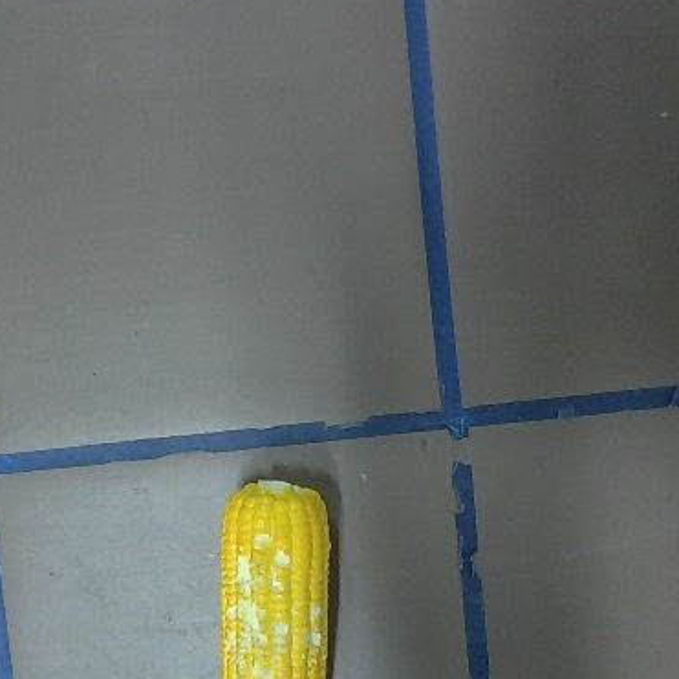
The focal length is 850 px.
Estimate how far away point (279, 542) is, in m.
0.37
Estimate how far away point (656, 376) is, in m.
0.40
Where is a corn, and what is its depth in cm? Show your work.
Location: (275, 542)
Opposite edges: (224, 669), (324, 669)
Span in pixels = 324 - 224 = 100 px
Real span ≈ 4.6 cm
Distance = focal length × real span / span in pixels = 850 × 4.6 / 100 = 39.1 cm
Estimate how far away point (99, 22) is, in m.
0.41
